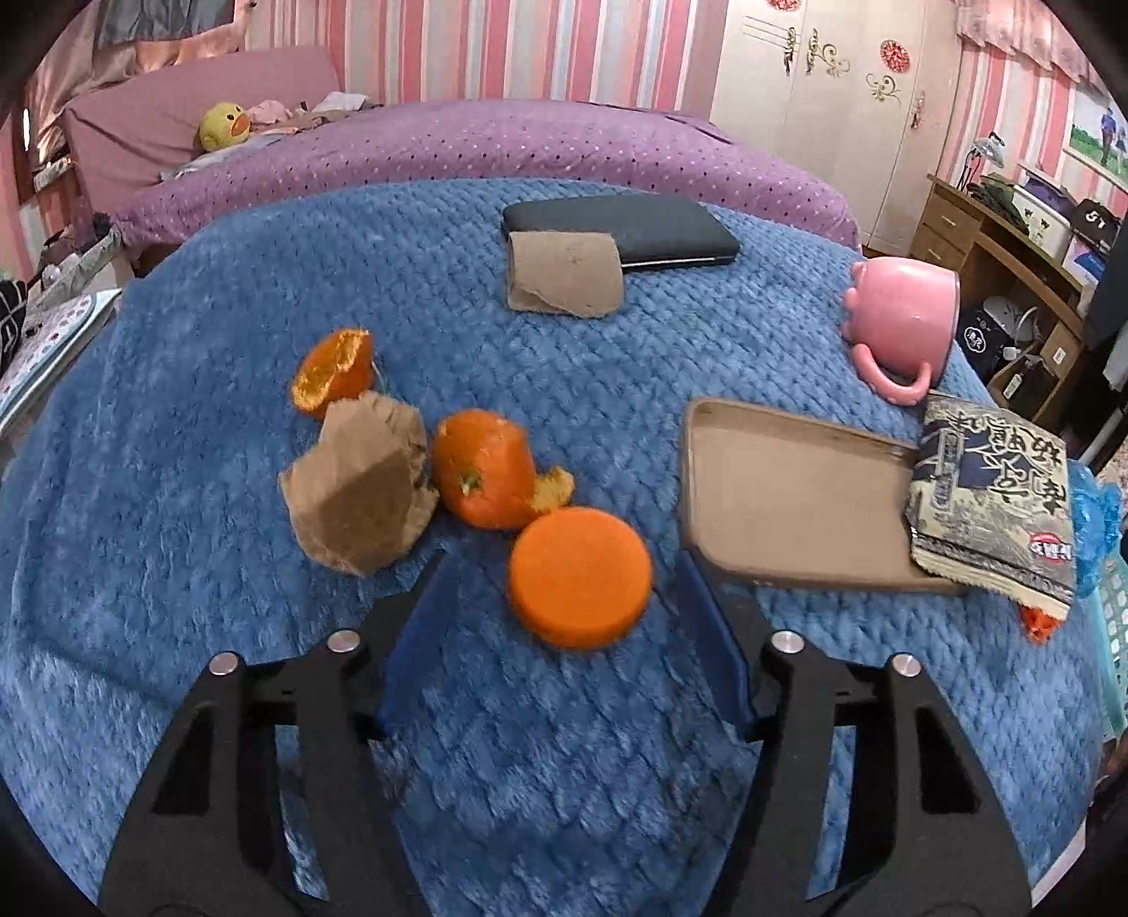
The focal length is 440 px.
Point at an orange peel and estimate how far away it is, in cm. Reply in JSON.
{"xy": [487, 470], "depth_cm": 12.3}
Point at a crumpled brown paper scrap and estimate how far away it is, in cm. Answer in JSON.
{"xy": [360, 494], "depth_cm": 9.6}
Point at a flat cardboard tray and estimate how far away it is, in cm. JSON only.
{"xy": [797, 494], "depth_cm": 14.6}
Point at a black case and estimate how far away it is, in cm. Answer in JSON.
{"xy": [635, 230], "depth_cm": 25.7}
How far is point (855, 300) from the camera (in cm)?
21.1
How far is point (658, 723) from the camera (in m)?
0.10
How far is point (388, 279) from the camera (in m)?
0.22
